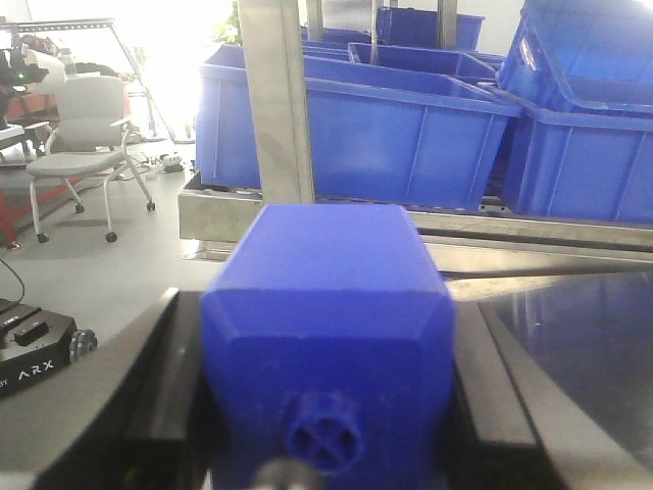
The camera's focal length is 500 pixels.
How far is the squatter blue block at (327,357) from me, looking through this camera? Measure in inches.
3.0 inches.
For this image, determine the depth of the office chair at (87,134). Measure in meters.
2.916 meters.
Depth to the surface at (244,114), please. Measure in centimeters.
67.4 centimeters.
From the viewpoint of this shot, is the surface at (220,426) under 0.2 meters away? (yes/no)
Yes.
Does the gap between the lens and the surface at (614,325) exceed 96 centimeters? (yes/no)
No.
